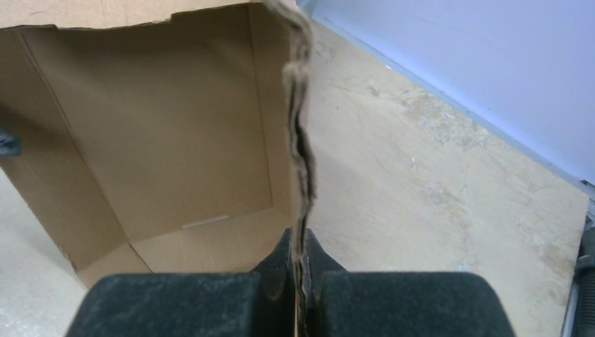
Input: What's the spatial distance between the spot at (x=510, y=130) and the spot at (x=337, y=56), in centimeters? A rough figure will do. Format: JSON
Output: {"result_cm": 34}
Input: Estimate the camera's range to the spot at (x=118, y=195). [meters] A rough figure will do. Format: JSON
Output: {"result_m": 0.31}
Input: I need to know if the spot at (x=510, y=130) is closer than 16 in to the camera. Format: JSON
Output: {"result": false}
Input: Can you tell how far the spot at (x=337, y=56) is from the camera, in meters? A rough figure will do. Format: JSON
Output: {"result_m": 0.54}
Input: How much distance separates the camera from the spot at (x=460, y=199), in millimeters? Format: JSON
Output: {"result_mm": 466}
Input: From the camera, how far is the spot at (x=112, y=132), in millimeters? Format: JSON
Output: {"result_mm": 278}
